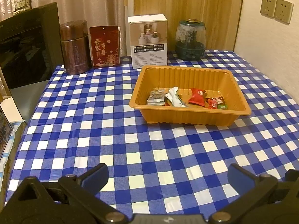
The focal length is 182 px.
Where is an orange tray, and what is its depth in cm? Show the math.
Location: (190, 118)
Endpoints: (131, 93), (245, 97)
Size in the image = sqrt((245 - 131)**2 + (97 - 93)**2) = 114 px
Real size ~ 27.6 cm
Depth = focal length * real size / size in the image = 182 * 27.6 / 114 = 44.1 cm
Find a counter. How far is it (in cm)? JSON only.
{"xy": [148, 151], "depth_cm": 37.2}
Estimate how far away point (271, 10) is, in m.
0.536
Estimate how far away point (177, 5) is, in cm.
65.1
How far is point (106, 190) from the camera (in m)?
0.294
